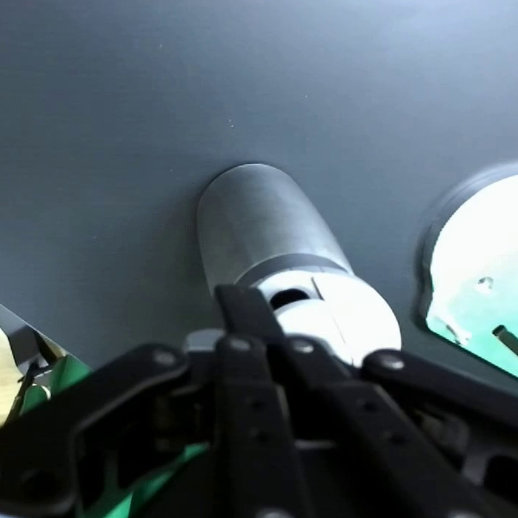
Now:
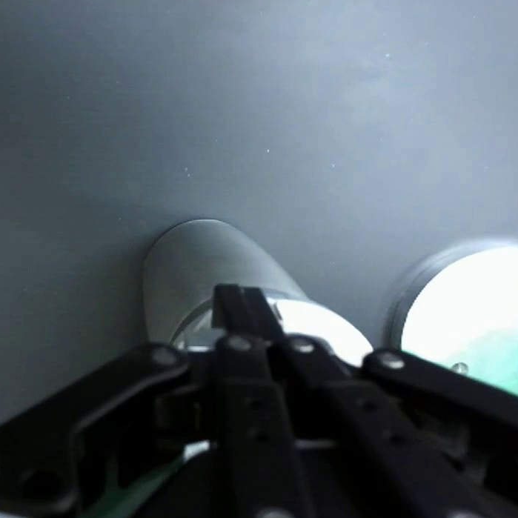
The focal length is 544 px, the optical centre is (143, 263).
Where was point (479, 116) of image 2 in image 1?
[516, 44]
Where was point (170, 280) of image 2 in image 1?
[223, 233]
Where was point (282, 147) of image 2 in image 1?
[320, 92]
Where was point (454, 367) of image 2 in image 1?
[482, 280]
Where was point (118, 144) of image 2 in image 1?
[166, 102]
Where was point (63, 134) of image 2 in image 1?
[116, 97]
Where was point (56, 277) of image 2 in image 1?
[120, 225]
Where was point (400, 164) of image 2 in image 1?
[435, 97]
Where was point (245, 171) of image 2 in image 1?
[286, 117]
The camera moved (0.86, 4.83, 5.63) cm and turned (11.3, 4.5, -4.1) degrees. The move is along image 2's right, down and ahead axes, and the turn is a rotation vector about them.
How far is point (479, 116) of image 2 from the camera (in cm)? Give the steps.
Match in image 1: (516, 44)
Lens distortion: small
With the camera's turn undone = (516, 44) rotated by (-11.3, -4.5, 4.1) degrees = (449, 191)
Shift in y = 191 - 116 = 75 px
Pixels from centre = 191 - 263 = -72 px
Depth = (focal length · move down - pixels from centre · move ahead) / shift = (544 · 4.83 - (-72) · 5.63) / 75 = (2627.52 - (-405.36)) / 75 = 3032.88 / 75 = 40.4 cm
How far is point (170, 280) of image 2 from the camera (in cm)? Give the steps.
Match in image 1: (223, 233)
Lens distortion: small
With the camera's turn undone = (223, 233) rotated by (-11.3, -4.5, 4.1) degrees = (178, 345)
Shift in y = 345 - 280 = 65 px
Pixels from centre = 345 - 263 = 82 px
Depth = (focal length · move down - pixels from centre · move ahead) / shift = (544 · 4.83 - 82 · 5.63) / 65 = (2627.52 - 461.66) / 65 = 2165.86 / 65 = 33.3 cm
